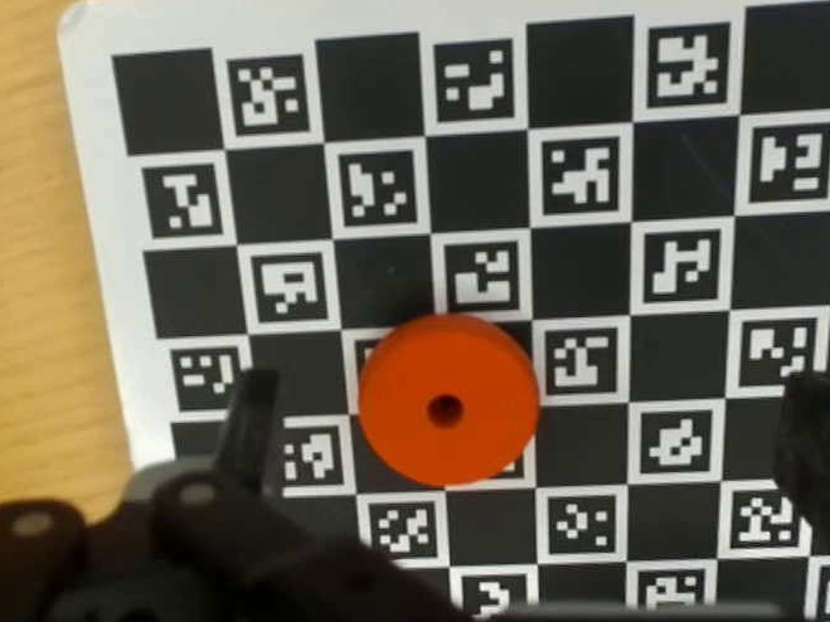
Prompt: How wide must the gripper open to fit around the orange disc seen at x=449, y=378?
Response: 3.7 cm

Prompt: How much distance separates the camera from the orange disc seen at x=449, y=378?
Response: 18.8 cm

